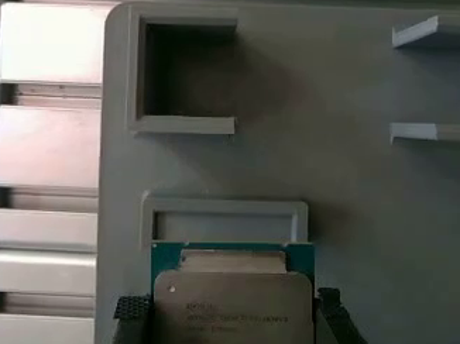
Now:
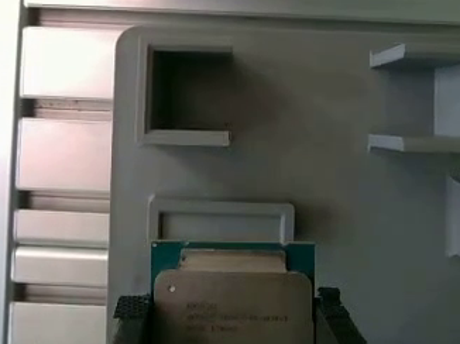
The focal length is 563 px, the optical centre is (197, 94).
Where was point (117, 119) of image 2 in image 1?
[106, 104]
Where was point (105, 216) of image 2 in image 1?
[92, 216]
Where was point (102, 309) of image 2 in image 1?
[88, 320]
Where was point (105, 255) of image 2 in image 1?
[92, 260]
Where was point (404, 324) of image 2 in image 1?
[431, 338]
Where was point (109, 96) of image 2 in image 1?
[97, 80]
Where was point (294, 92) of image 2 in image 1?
[306, 75]
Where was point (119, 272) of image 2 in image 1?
[108, 280]
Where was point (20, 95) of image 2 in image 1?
out of view
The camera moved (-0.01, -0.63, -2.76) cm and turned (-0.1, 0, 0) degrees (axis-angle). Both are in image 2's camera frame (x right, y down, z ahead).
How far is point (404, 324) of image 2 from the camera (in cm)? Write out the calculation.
Match in image 1: (431, 338)
Lens distortion: small
Corrected for the turn = (431, 338) rotated by (0.1, 0, 0) degrees = (431, 337)
Disparity in x = 431 - 404 = 27 px
Pixels from centre = 431 - 197 = 234 px
Depth = (focal length · move right - pixels from centre · move ahead) / disparity = (563 · (-0.01) - 234 · (-2.76)) / 27 = (-5.63 - (-645.84)) / 27 = 640.21 / 27 = 23.7 cm
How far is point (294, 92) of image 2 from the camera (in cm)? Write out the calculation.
Match in image 1: (306, 75)
Lens distortion: small
Corrected for the turn = (306, 75) rotated by (0.1, 0, 0) degrees = (306, 74)
Disparity in y = 74 - 92 = -18 px
Pixels from centre = 74 - 94 = -20 px
Depth = (focal length · move down - pixels from centre · move ahead) / disparity = (563 · (-0.63) - (-20) · (-2.76)) / (-18) = (-354.69 - 55.2) / (-18) = -409.89 / (-18) = 22.8 cm
